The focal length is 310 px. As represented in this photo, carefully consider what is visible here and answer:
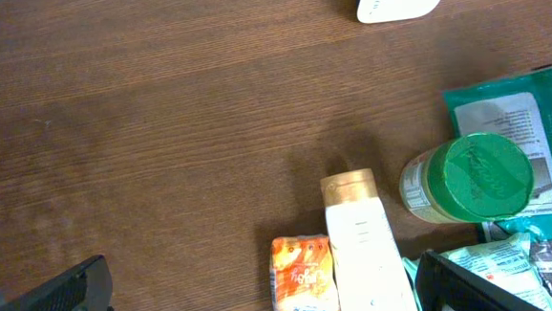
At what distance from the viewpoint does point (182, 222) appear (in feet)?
0.986

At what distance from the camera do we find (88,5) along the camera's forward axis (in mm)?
358

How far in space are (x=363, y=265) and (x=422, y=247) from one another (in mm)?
81

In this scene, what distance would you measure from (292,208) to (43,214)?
0.250 m

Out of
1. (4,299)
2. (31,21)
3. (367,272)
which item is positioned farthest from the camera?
(31,21)

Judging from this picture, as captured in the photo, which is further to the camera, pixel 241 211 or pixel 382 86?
pixel 382 86

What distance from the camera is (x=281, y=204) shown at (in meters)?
0.307

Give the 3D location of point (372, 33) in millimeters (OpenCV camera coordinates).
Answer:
(109, -137, 354)

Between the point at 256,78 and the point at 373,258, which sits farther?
the point at 256,78

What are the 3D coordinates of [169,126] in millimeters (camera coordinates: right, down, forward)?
(-112, -30, 324)

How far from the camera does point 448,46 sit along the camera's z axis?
352 millimetres

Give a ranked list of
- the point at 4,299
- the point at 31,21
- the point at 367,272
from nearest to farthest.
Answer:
the point at 367,272 → the point at 4,299 → the point at 31,21

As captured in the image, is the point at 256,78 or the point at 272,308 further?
the point at 256,78

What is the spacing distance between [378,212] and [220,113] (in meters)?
0.185

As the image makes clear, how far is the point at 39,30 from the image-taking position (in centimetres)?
34.9

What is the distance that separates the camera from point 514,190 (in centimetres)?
22.9

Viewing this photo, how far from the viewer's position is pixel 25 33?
34.8 centimetres

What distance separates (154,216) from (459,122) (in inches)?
12.65

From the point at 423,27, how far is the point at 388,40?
45mm

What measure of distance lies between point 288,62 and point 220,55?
7.7cm

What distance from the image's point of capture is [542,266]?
26.5 centimetres

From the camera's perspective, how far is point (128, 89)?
0.333 meters

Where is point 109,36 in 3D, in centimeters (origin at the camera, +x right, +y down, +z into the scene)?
(-19.1, -13.5, 34.9)
